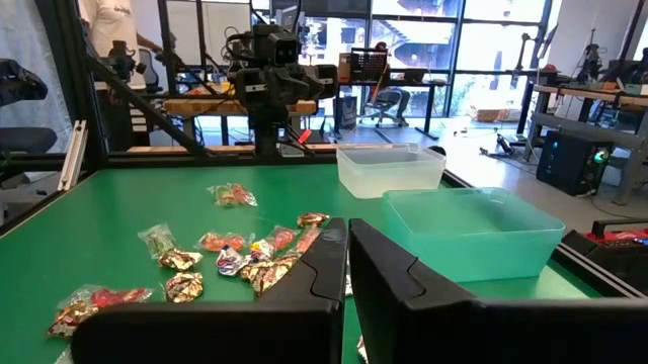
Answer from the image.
(1) hmm, the teal translucent rectangular plastic bin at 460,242... left of my hand or right? Use a full sentence.
Solution: To grasp the teal translucent rectangular plastic bin, the jaws have to slide right.
(2) The candy at 183,286, left or right of the fingertips, and how much? Use a full sentence.
Solution: The sideways correction needed to align the end effector with the candy at 183,286 is 15.2 cm left.
(3) To aim straight at the candy at 183,286, how far up or down in the gripper frame should the gripper travel? Use a full sentence.
Solution: In the wrist camera image, the vertical offset of the candy at 183,286 from the gripper's pointing line is 16.1 cm down.
